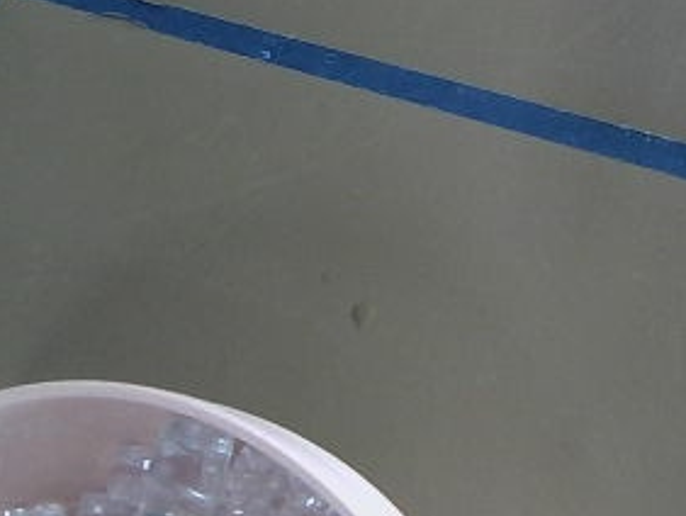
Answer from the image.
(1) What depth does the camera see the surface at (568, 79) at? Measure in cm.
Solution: 33.4
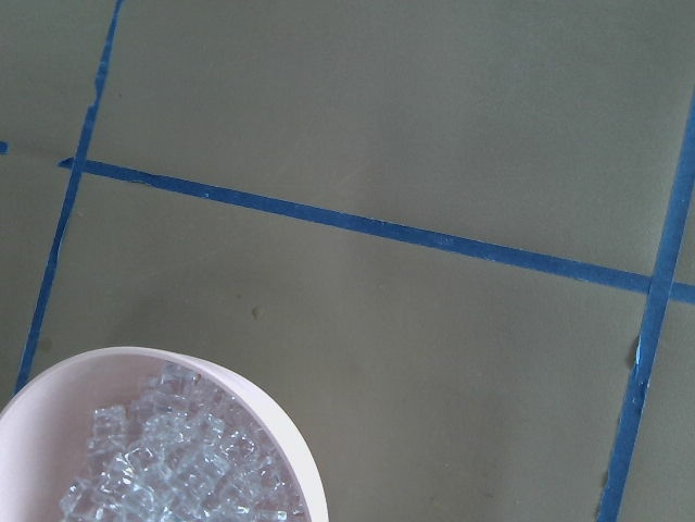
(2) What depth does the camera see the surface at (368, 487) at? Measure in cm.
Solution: 31.3
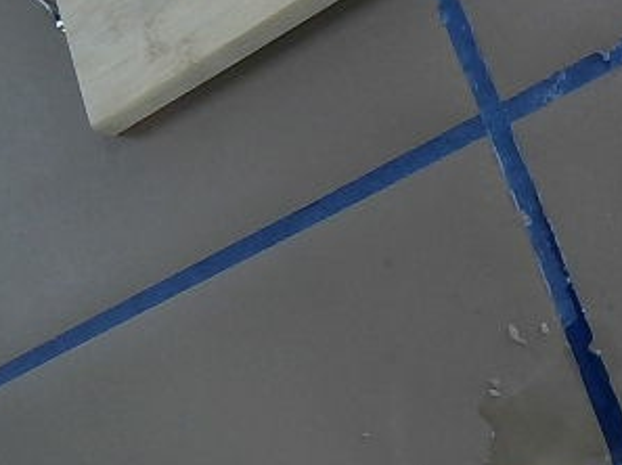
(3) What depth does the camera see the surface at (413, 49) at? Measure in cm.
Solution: 42.5
